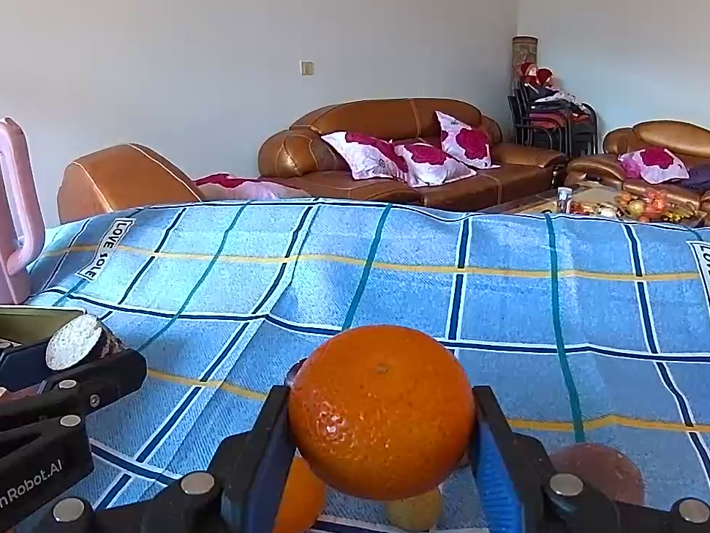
width of the orange at (x=382, y=405) ... 2 inches
camera range to the orange at (x=382, y=405) ... 4 inches
the blue checked cloth distance from viewpoint ... 12 inches
